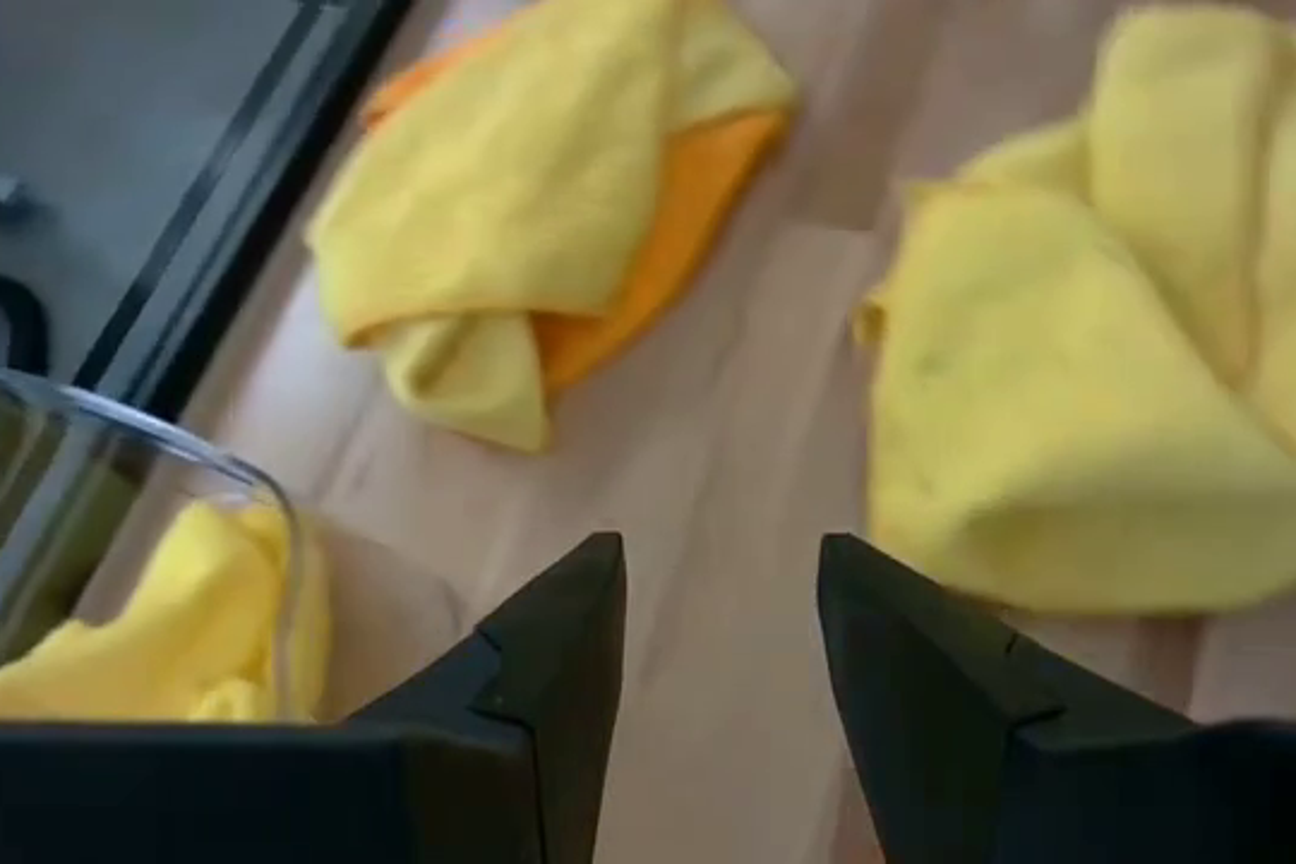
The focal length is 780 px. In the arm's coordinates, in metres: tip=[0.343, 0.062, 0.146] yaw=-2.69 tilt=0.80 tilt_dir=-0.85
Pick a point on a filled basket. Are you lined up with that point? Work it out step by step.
Filled basket: pixel (104, 577)
Spot straight below the gripper: (828, 691)
Offset right in the image ≈ -0.306 m
Offset up in the image ≈ 0.056 m
Image right, in the arm's axes = (cos(yaw), sin(yaw)) = (cos(-2.69), sin(-2.69)) = (-0.900, -0.436)
Image up, in the arm's axes = (-sin(yaw), cos(yaw)) = (0.436, -0.900)
Move = offset right × image right + offset up × image up = -0.306 × (-0.900, -0.436) + 0.056 × (0.436, -0.900) = (0.300, 0.083) m
Target = tip + move = (0.343, 0.062) + (0.300, 0.083) = (0.643, 0.145) m
Distance to move = √(0.300² + 0.083²) = 0.311 m
Lined up (within 0.02 m)? 0.311 ≥ 0.02, so no
